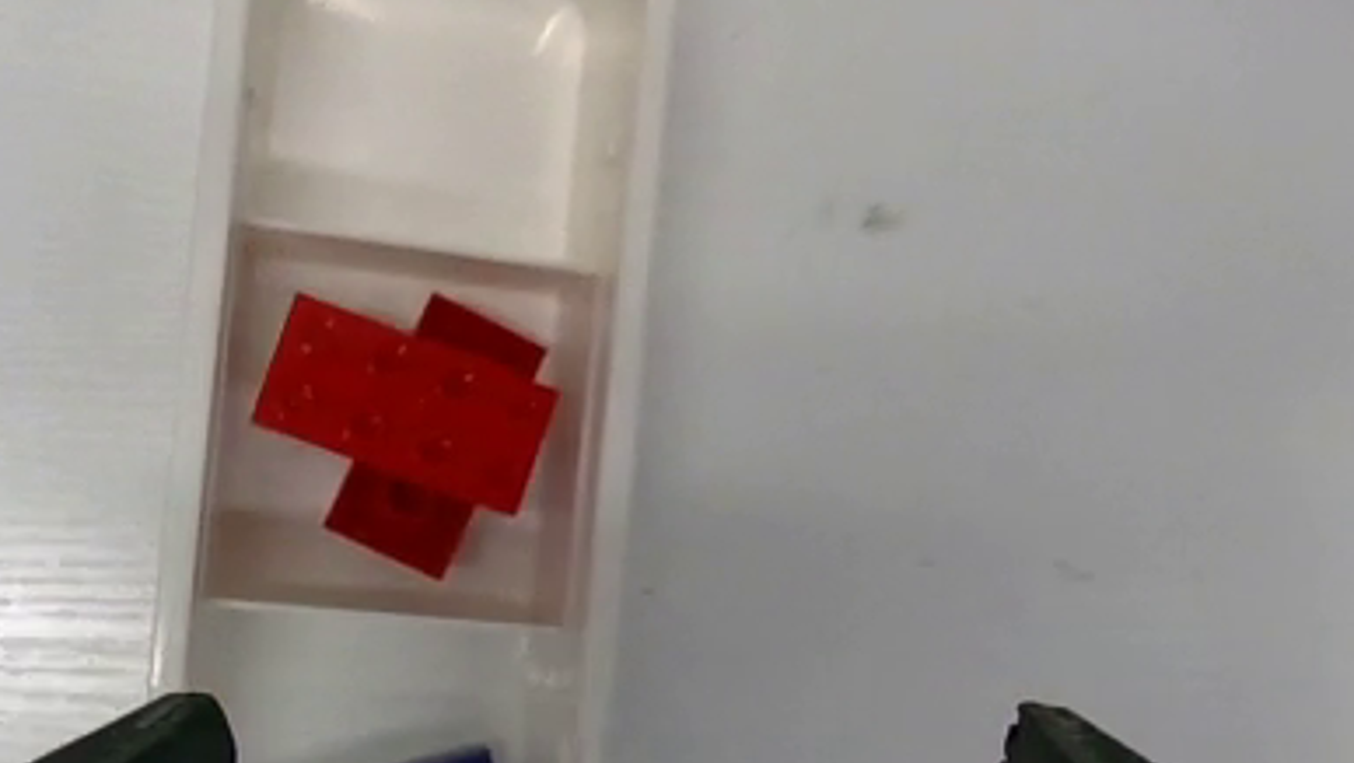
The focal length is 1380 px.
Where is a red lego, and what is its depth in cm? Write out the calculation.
Position in the image: (425, 411)
Opposite edges: (275, 359), (536, 450)
Apparent span = sqrt((536 - 275)^2 + (450 - 359)^2) = 276 px
True span ≈ 6.2 cm
Distance = focal length * true span / apparent span = 1380 * 6.2 / 276 = 31.0 cm
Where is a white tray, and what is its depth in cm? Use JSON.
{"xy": [442, 43], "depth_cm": 35.4}
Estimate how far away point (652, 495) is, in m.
0.374
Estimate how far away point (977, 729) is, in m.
0.401
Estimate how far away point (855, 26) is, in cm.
38.4
